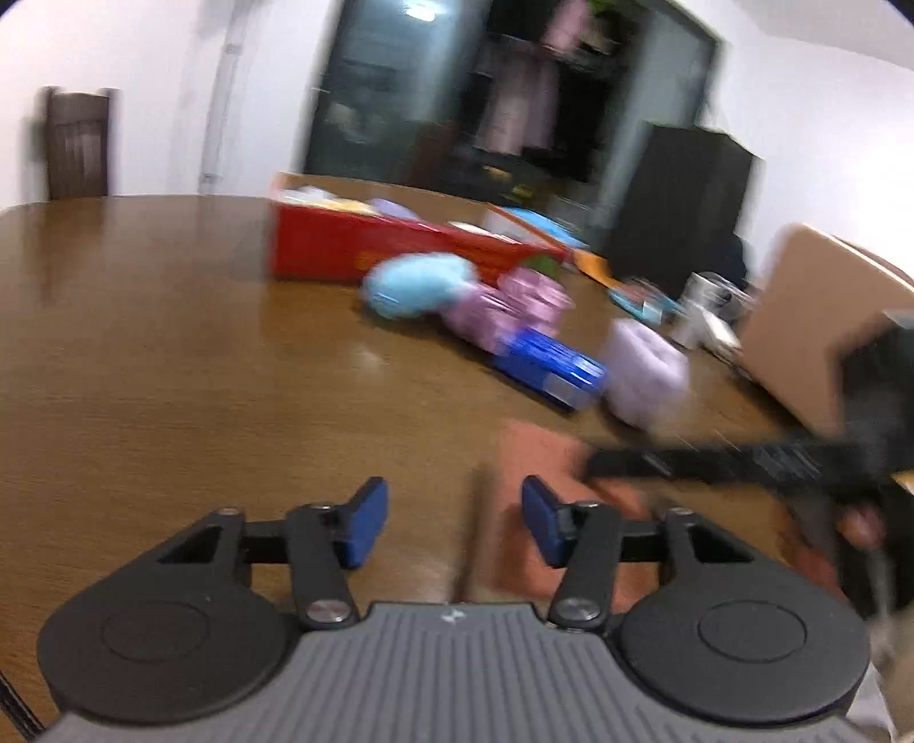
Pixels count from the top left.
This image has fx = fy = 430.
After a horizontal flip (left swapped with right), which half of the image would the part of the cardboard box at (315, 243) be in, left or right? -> Right
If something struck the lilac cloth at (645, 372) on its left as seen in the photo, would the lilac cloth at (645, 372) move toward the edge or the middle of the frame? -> The edge
